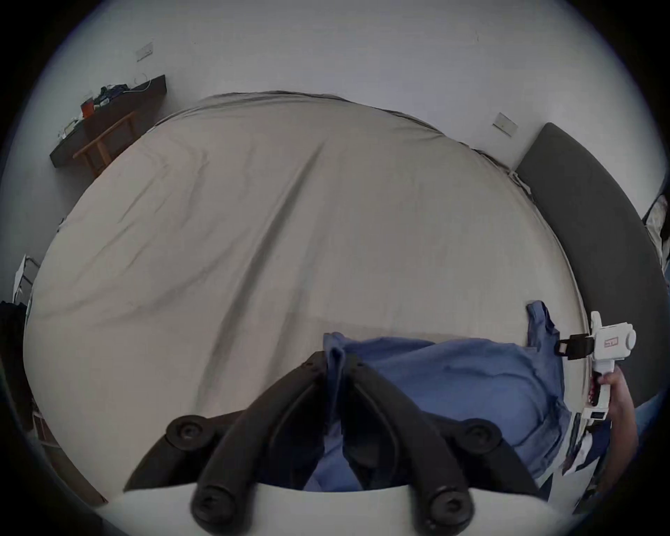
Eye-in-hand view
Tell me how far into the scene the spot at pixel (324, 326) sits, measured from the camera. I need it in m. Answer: 0.217 m
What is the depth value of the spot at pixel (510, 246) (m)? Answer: 0.386 m
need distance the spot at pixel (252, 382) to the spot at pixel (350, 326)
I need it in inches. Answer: 4.9 in
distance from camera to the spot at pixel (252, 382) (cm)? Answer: 17.1 cm
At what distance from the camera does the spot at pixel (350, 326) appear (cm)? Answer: 22.2 cm
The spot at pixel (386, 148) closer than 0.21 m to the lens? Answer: no
